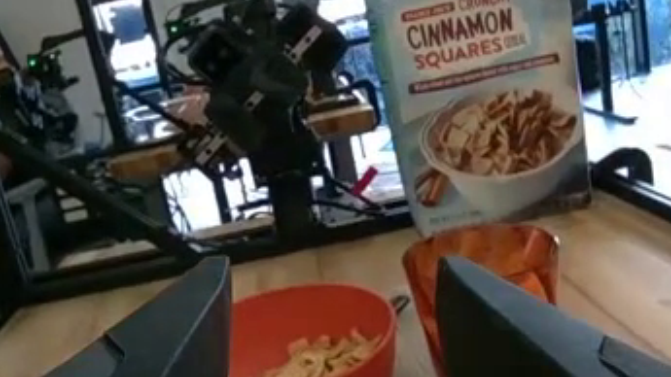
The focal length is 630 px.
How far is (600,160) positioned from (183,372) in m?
0.792

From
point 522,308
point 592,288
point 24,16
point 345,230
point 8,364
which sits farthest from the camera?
point 24,16

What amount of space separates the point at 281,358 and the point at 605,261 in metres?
0.312

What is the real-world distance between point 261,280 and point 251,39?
26.3 centimetres

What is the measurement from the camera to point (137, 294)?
732 millimetres

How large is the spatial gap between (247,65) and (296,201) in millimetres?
235

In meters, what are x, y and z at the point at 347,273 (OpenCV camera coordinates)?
(0.011, 0.090, 0.672)

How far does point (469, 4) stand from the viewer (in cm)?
67.5

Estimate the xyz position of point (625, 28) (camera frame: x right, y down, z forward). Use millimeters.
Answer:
(1871, -1044, 4217)

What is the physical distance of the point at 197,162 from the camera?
1.969 ft

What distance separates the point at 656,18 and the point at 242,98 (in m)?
4.309

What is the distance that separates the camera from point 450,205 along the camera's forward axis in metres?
0.715

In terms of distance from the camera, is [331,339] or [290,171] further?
[290,171]

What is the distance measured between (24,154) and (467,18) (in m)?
0.531

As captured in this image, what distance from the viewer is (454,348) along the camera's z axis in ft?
0.323

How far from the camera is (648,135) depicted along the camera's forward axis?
4.112 m

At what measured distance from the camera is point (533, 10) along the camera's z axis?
2.242 ft

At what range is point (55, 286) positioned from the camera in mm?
762

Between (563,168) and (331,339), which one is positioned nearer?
(331,339)

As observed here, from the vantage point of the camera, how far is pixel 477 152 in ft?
2.311

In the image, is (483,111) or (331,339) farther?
(483,111)

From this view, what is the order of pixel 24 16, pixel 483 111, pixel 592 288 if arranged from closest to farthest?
pixel 592 288 → pixel 483 111 → pixel 24 16

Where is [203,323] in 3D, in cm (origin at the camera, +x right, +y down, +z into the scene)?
(-1.7, 1.7, 7.8)
